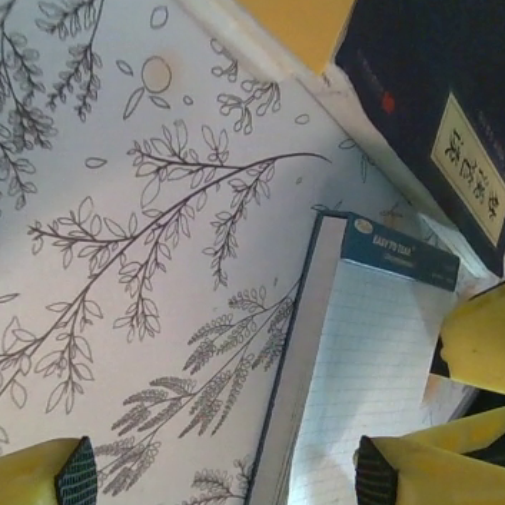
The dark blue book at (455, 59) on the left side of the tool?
nope
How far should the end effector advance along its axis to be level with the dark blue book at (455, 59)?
Approx. 16.5 centimetres.
